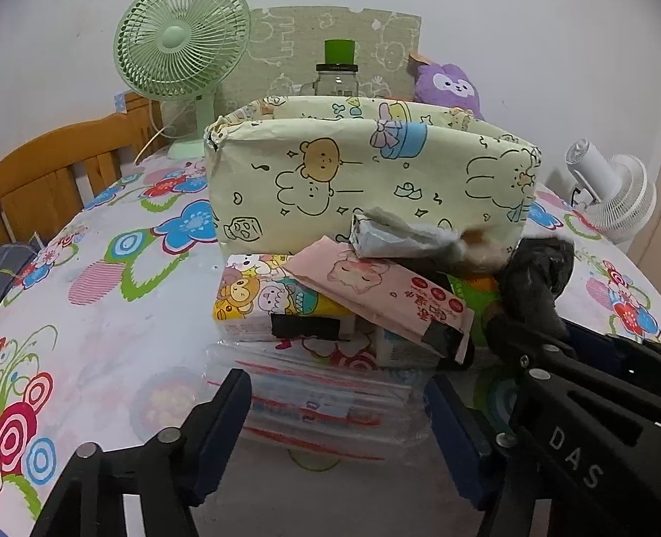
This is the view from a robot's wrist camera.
> What's the distance to the spot at (73, 268) from the camera position? Use mm.
206 mm
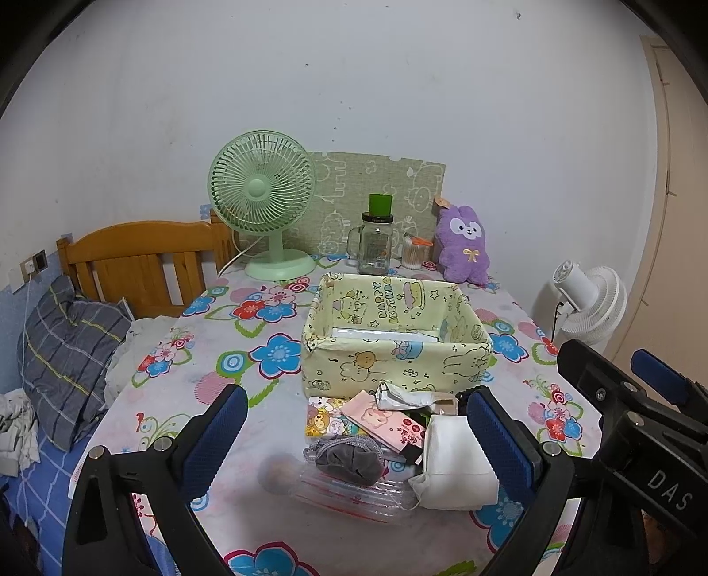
> What's the distance to the spot at (130, 249) from the camera position? Use mm.
652 mm
